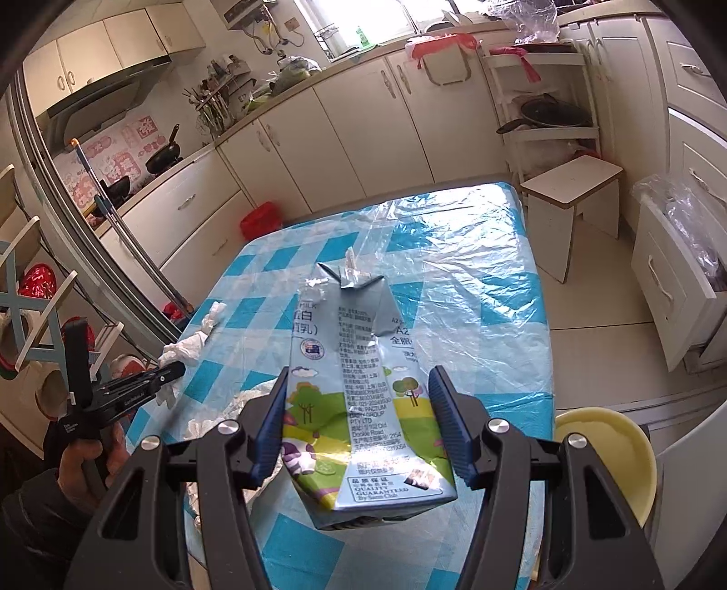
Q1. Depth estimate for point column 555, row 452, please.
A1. 2.5 inches

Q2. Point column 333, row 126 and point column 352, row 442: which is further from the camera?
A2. point column 333, row 126

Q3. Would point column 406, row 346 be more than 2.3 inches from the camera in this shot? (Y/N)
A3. Y

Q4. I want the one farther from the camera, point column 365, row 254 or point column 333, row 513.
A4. point column 365, row 254

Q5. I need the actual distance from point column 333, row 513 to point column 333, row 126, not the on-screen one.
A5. 55.1 inches

